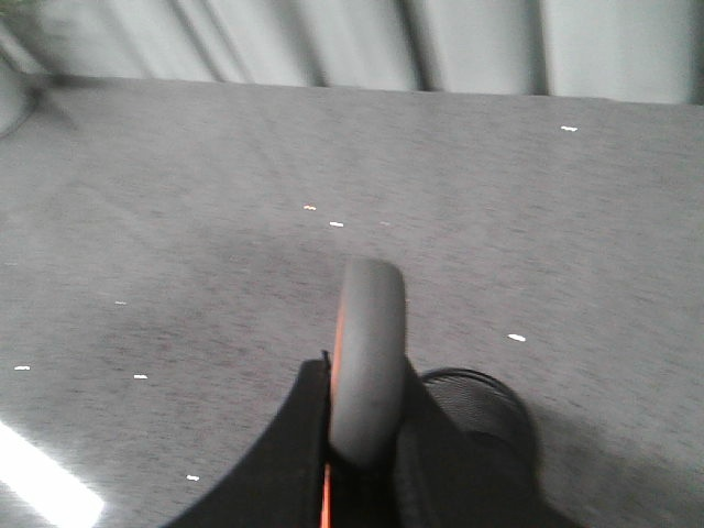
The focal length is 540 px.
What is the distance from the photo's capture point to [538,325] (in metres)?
0.41

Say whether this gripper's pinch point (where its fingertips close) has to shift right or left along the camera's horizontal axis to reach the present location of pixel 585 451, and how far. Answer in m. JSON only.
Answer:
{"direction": "right", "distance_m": 0.146}

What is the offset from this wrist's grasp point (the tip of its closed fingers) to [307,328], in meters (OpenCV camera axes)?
(-0.044, 0.035, 0.360)

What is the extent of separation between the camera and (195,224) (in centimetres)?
62.1

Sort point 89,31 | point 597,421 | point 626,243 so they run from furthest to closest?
point 89,31, point 626,243, point 597,421

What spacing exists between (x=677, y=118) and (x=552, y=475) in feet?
1.13

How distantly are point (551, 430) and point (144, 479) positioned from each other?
0.31 meters

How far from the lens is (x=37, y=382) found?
0.54m

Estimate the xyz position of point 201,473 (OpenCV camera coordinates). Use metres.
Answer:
(-0.120, 0.172, 0.422)

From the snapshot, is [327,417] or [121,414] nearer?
[327,417]

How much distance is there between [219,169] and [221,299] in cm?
21.1

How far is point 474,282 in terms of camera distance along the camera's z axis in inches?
17.76

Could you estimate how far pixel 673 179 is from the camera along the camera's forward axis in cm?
45.2

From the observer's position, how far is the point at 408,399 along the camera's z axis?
9.2cm

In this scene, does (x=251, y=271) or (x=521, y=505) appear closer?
(x=521, y=505)

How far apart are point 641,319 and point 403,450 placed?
36.8 centimetres

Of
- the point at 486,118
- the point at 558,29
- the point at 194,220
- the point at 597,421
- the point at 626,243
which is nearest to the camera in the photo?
the point at 597,421

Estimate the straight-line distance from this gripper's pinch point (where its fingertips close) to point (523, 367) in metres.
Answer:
0.30

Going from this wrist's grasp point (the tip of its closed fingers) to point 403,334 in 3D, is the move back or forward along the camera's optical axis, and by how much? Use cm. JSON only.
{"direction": "back", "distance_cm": 3.1}

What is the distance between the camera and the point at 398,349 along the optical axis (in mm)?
84

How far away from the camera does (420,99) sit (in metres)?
0.64

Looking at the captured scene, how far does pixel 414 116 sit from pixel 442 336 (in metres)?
0.29

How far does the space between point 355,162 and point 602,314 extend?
30.8 cm

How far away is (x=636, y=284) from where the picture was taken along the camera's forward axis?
15.94 inches

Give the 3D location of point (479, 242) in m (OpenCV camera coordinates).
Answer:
(0.108, -0.009, 0.476)

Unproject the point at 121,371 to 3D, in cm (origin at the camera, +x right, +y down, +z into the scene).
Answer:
(-22.3, 11.3, 51.6)

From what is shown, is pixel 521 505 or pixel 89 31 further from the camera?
pixel 89 31
